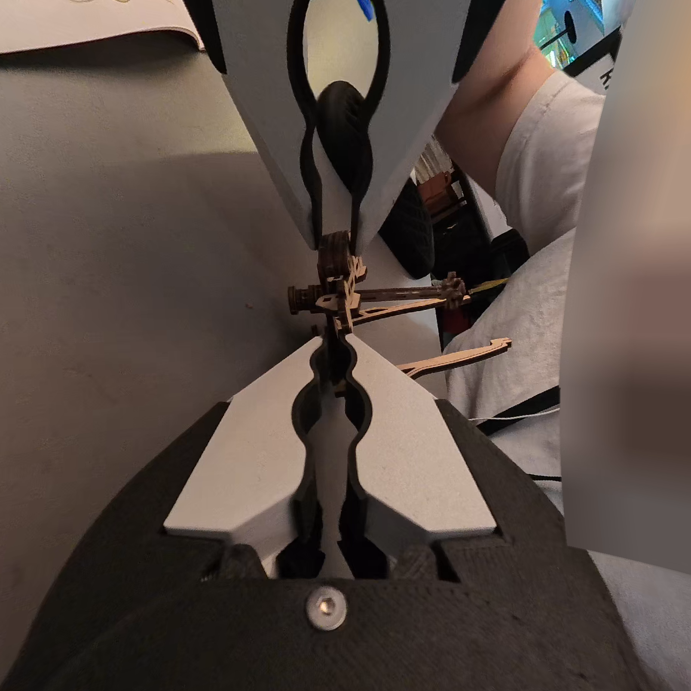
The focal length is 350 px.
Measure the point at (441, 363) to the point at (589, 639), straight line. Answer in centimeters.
Roughly 10.2 cm
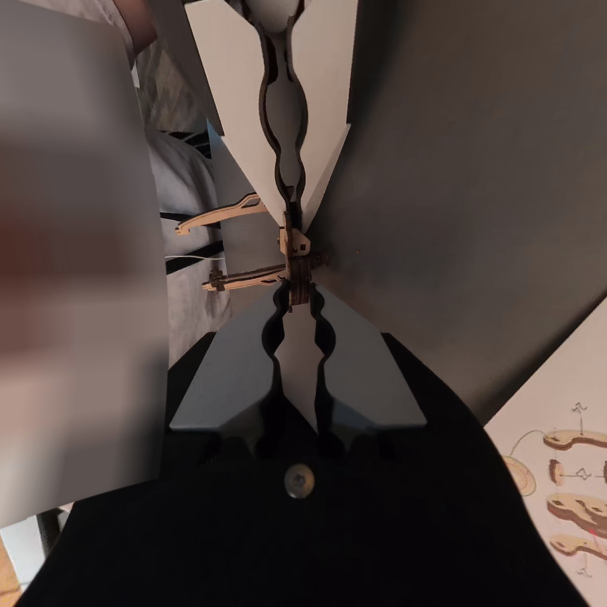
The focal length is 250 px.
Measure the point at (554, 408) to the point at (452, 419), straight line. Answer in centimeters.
Roughly 6.5 cm
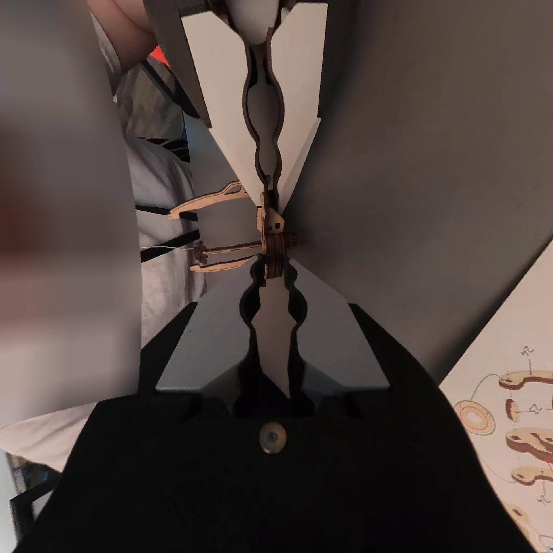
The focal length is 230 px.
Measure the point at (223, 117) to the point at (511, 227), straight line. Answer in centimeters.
Roughly 14.4 cm
